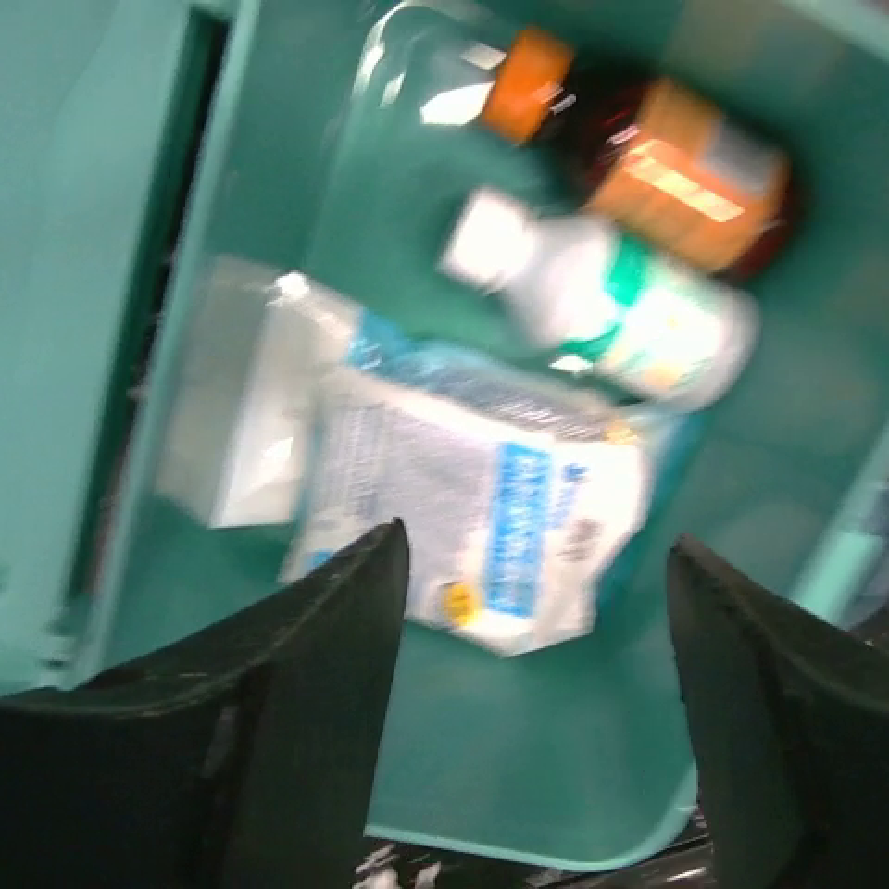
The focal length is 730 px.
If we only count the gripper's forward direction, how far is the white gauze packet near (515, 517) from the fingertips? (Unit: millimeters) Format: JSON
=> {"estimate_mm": 58}
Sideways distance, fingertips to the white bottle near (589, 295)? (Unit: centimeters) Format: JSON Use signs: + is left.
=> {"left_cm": -1.5}
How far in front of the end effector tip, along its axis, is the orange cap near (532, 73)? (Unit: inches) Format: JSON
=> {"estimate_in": 5.1}
